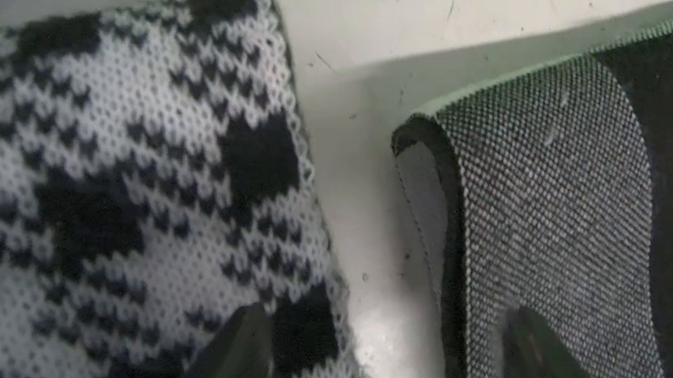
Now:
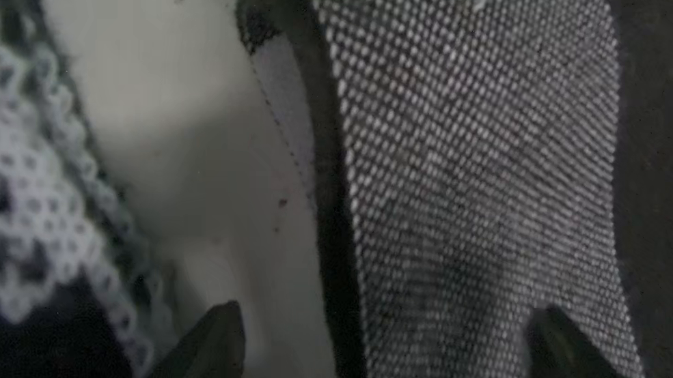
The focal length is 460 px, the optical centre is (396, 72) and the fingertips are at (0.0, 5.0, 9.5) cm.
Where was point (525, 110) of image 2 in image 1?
[577, 210]
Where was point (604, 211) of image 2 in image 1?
[642, 290]
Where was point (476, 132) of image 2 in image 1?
[544, 223]
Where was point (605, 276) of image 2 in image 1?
[644, 342]
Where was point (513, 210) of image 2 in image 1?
[569, 279]
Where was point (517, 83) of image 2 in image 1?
[573, 193]
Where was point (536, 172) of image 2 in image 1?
[586, 253]
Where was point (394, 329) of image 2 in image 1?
[486, 347]
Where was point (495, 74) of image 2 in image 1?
[557, 186]
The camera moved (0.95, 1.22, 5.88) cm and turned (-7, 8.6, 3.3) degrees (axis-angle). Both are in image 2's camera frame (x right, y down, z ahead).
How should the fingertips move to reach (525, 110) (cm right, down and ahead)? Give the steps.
In image 1: (577, 210)
Lens distortion: small, but non-square pixels can throw off triangulation
Estimated depth: about 11.1 cm
Right of the camera = (x - centre x) * depth / focal length = (525 - 396) * 11.1 / 460 = 3.1 cm
Down from the camera = (y - centre y) * depth / focal length = (110 - 72) * 11.1 / 460 = 0.9 cm
Offset = (right, down, depth) - fingertips = (3.1, 0.9, 11.1) - (0.0, 5.0, 9.5) = (3.1, -4.1, 1.6) cm
Would the fingertips close on that exact spot? no
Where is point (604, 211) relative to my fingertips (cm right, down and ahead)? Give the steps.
In image 1: (642, 290)
Lens distortion: small
Corrected for the turn = (642, 290) rotated by (7, -8.6, -3.3) degrees = (560, 202)
Parallax in x = 560 - 604 = -44 px
Pixels from centre = 560 - 396 = 164 px
Depth = (focal length * move right - pixels from centre * move ahead) / parallax = (460 * 0.95 - 164 * 5.88) / (-44) = (437 - 964.32) / (-44) = -527.32 / (-44) = 12.0 cm
Right of the camera: about 5.4 cm
Down from the camera: about 3.4 cm
Offset = (right, down, depth) - fingertips = (5.4, 3.4, 12.0) - (0.0, 5.0, 9.5) = (5.4, -1.6, 2.5) cm
Would the fingertips close on that exact spot? no
